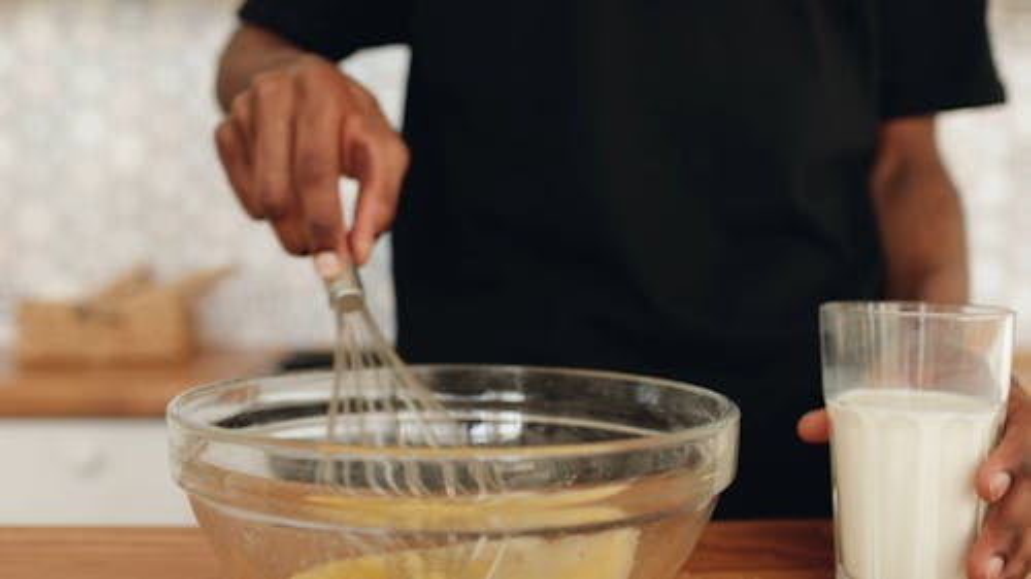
The camera sees the metal whisk @ (384, 398) at a depth of 34 in.
